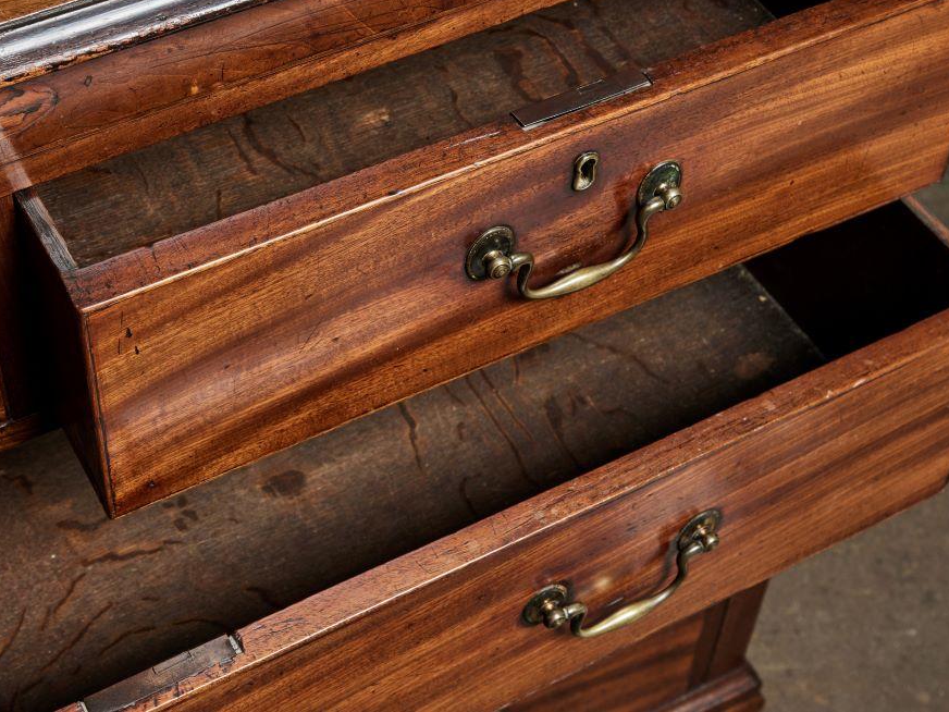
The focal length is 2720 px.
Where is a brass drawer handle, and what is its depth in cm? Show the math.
Location: (510, 260)
Opposite edges: (473, 280), (680, 198)
Span in pixels = √((680 - 473)² + (280 - 198)²) = 223 px
Physical span ≈ 10.0 cm
Depth = focal length · physical span / span in pixels = 2720 · 10.0 / 223 = 122.0 cm
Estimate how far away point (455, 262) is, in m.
1.188
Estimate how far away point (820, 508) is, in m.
1.372
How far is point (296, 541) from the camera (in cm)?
131.7
